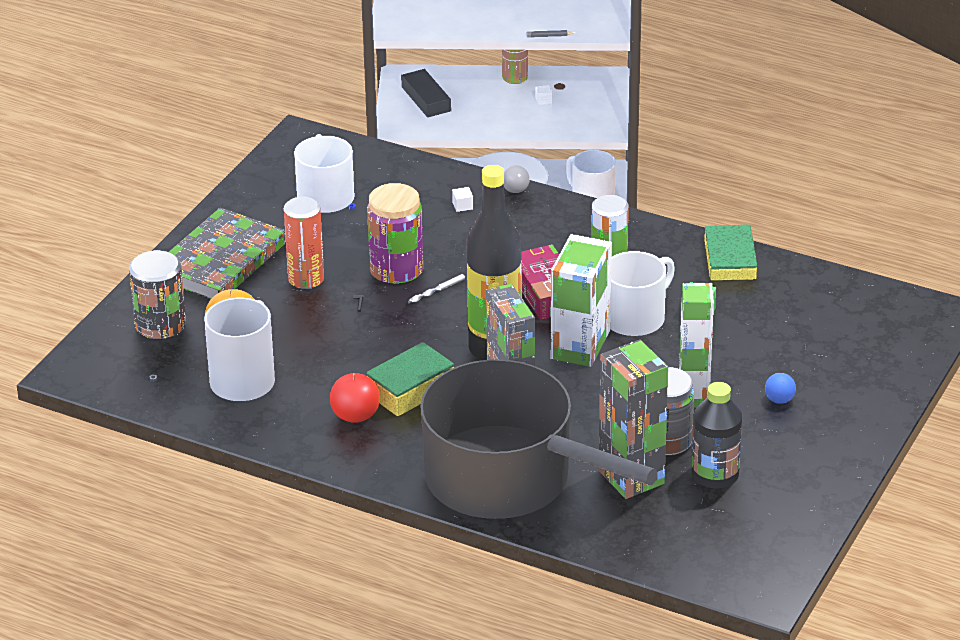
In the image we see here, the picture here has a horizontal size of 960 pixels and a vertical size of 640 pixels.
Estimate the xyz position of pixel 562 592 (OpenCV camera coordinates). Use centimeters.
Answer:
(14.4, 47.6, 518.3)

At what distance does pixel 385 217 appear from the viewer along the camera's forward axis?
168.93 inches

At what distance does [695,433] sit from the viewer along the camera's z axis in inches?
155.72

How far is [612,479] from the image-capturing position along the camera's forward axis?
3.986 meters

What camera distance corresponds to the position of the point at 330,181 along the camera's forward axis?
4.480m

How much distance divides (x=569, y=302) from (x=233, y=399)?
1.603 ft

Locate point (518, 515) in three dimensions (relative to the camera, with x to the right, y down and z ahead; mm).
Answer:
(51, 260, 3944)

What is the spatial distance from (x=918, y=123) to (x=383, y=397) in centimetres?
253.3

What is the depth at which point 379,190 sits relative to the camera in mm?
4324

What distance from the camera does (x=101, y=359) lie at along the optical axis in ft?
13.872

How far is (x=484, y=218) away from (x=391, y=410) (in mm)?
296

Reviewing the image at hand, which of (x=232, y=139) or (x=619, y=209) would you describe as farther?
(x=232, y=139)

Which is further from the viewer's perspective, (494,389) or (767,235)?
(767,235)

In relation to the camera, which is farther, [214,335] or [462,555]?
[462,555]

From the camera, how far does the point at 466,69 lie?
6.089 meters

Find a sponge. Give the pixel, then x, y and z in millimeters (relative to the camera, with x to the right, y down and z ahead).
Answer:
(408, 377), at (-99, 80, 4121)

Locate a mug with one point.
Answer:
[325, 172]

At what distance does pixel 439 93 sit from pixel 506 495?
215.8 cm

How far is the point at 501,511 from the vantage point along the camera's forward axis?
12.907ft
